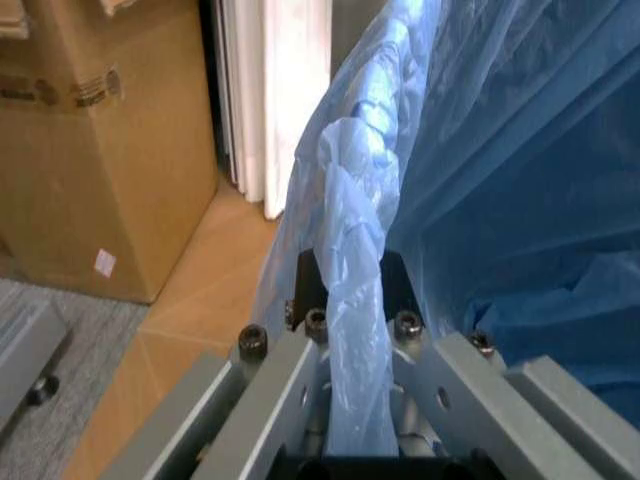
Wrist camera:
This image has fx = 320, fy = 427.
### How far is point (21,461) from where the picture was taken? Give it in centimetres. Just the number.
45.4

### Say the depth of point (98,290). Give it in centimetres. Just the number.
61.5

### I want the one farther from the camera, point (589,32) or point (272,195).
point (272,195)

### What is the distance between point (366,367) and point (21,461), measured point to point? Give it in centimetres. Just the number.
60.1

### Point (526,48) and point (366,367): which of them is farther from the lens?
point (526,48)

